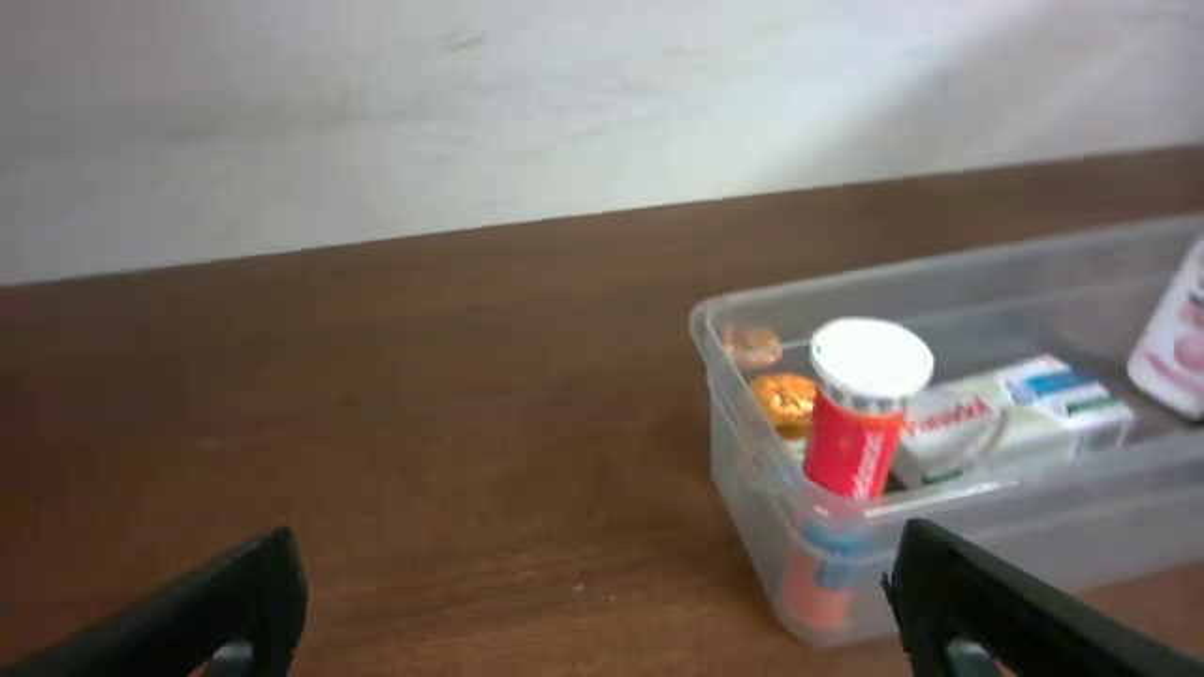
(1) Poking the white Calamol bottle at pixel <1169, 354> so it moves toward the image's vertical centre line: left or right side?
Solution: right
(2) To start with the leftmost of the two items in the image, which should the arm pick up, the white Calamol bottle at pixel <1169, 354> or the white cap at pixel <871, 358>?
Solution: the white cap
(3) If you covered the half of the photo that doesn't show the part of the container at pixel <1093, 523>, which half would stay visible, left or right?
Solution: right
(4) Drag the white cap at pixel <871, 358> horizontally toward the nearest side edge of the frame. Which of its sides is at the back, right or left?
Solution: left
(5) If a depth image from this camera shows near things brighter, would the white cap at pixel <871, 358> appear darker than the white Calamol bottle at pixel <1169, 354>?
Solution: no
